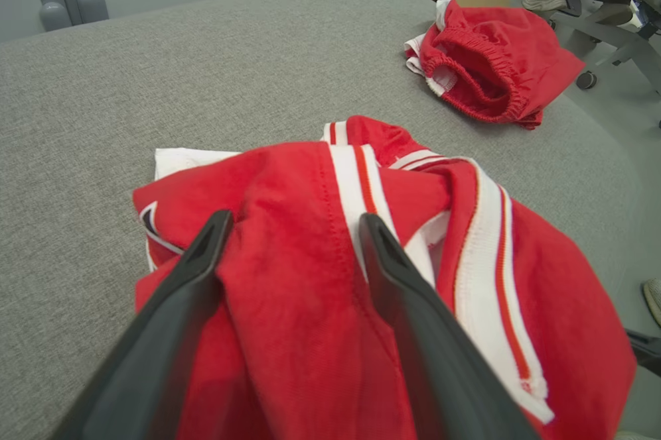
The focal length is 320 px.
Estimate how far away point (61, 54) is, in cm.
21.4
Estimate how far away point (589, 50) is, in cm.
117.7
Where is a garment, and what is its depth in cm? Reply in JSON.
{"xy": [491, 61], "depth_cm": 24.7}
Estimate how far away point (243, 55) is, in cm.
25.5
